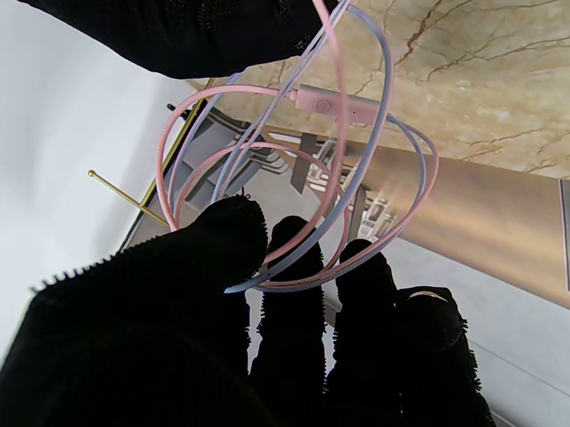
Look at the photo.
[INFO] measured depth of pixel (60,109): 51.2 inches.
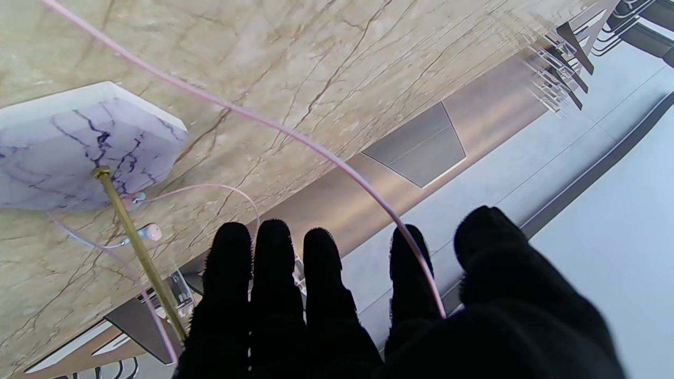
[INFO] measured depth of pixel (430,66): 14.4 inches.
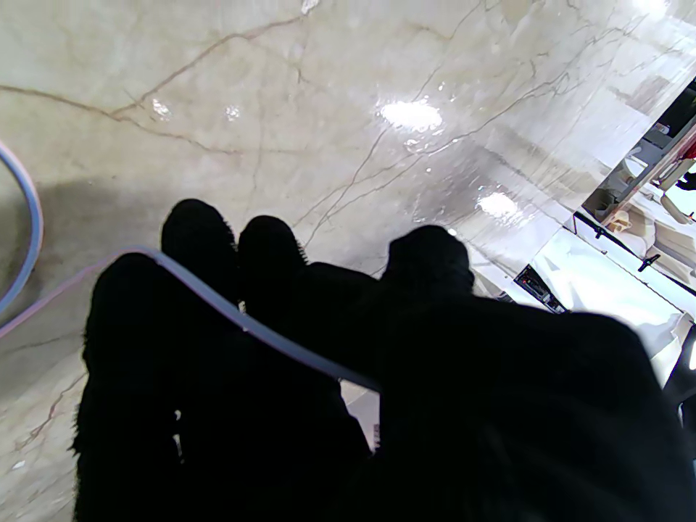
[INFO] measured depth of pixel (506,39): 8.3 inches.
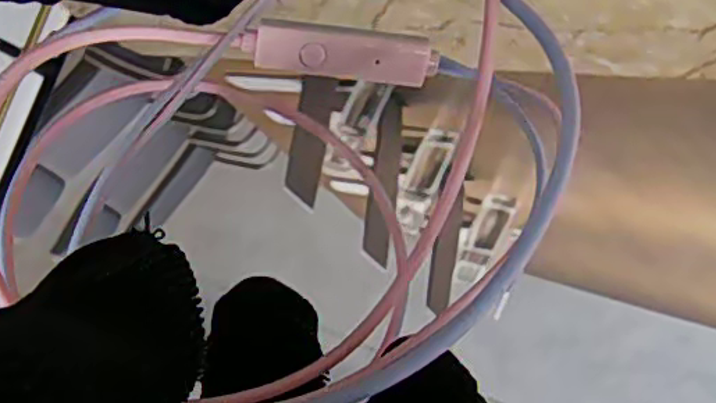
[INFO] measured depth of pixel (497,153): 23.1 inches.
